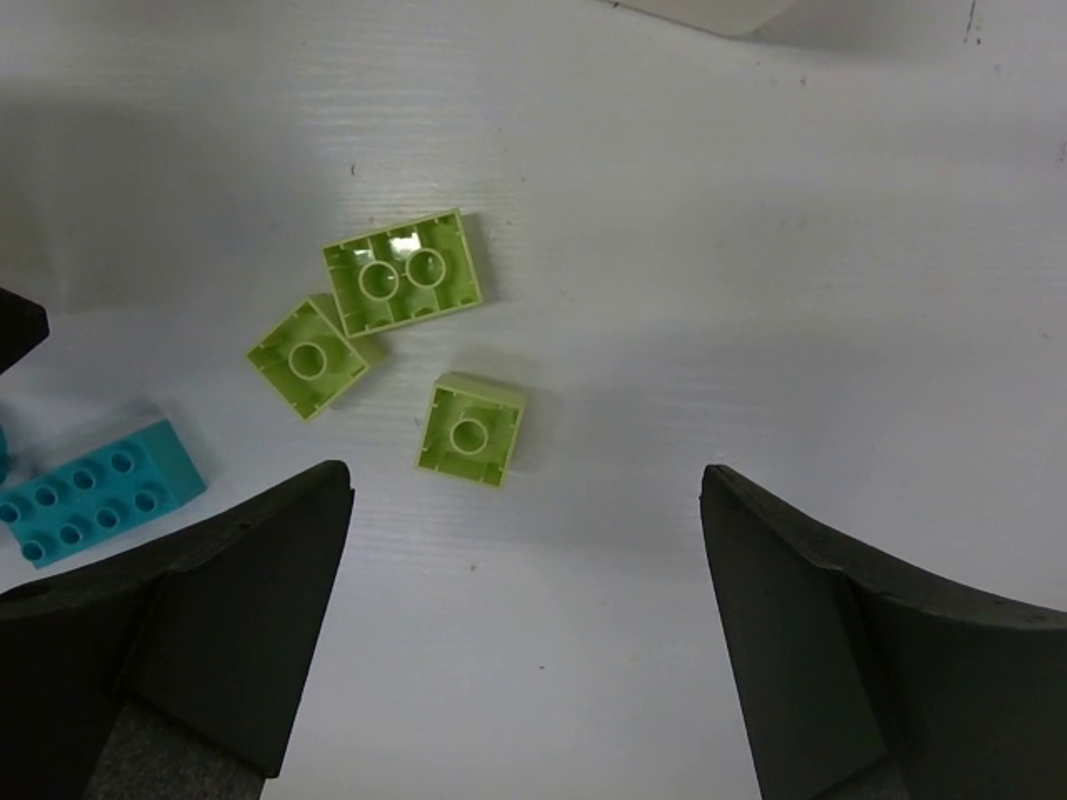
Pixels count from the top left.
A gripper closing on the lime green lego seen at [397, 275] needs an opening of about 3.1cm.
A gripper closing on the small lime-green plastic brick seen at [305, 357] needs an opening of about 2.9cm.
Judging from the image, the lime green lego seen at [397, 275] is about 4.6cm long.
Measured from the camera, the lime green lego seen at [397, 275] is 21.2cm away.
